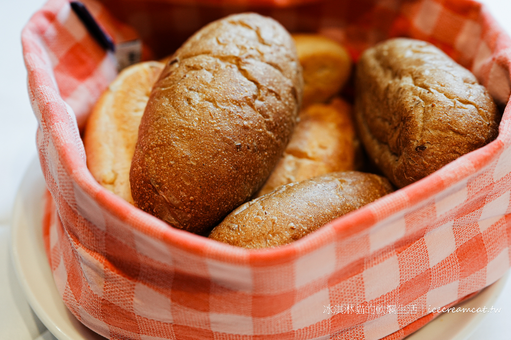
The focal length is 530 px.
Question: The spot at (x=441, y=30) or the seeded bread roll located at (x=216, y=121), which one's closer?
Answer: The seeded bread roll located at (x=216, y=121)

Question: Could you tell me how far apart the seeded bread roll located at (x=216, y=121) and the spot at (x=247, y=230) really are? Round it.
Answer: Roughly 5 centimetres

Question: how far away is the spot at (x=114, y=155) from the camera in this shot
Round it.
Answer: Roughly 25 centimetres

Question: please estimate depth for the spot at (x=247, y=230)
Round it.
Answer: Roughly 22 centimetres

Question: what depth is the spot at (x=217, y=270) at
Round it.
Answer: Roughly 18 centimetres

